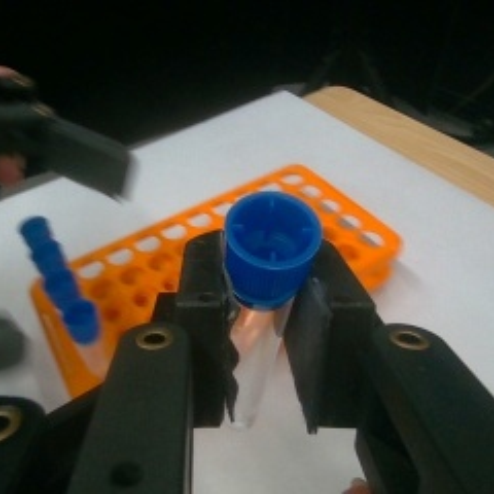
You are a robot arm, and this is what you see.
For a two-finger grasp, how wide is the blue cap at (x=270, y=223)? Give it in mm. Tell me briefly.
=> To grasp the blue cap at (x=270, y=223), the gripper must open about 16 millimeters.
